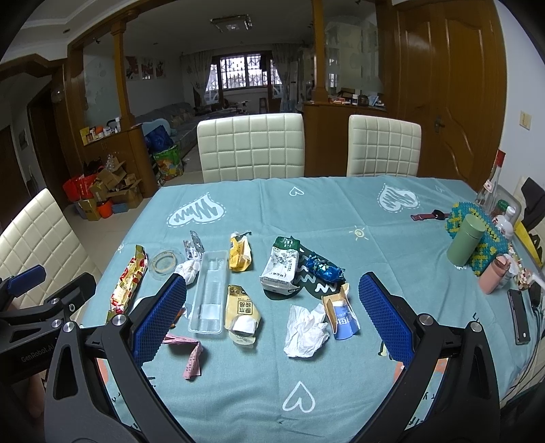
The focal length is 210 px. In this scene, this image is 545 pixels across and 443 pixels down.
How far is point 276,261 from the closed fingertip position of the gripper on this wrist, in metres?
0.24

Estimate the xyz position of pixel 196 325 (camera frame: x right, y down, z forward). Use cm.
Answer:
(-12.5, 17.7, 29.9)

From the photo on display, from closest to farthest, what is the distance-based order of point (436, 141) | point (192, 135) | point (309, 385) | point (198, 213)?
point (309, 385) → point (198, 213) → point (436, 141) → point (192, 135)

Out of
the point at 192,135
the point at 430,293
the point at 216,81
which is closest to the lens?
the point at 430,293

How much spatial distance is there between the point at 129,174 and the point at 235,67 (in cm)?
457.3

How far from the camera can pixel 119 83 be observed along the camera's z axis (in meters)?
1.44

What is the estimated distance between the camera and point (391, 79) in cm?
154.6

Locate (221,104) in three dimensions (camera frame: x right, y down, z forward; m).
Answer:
(-1.442, -3.233, 5.233)

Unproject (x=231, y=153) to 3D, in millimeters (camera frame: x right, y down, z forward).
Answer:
(-150, -244, 750)

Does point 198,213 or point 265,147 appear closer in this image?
point 198,213

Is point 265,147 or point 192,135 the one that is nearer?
point 265,147

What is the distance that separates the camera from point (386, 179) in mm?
681

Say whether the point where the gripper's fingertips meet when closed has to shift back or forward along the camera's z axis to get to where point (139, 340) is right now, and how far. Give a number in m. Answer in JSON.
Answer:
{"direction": "back", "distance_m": 0.069}

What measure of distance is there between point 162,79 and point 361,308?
535.9cm

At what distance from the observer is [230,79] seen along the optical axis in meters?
4.83

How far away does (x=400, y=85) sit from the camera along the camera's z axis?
1.46 meters

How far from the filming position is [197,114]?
499.6 cm

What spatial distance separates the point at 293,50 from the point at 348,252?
19.826 feet

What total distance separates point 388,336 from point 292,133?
2.415ft

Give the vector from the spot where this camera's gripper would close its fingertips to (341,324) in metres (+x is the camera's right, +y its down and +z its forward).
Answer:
(0.104, 0.124, 0.149)

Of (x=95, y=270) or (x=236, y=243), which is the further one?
(x=95, y=270)

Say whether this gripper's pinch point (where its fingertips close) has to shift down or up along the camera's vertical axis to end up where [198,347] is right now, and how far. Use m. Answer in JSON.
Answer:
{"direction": "down", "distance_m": 0.145}

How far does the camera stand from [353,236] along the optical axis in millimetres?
456

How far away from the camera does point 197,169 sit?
276.2cm

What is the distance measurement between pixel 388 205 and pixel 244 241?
16.68 inches

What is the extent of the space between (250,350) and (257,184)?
0.51m

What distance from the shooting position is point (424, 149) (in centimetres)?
137.5
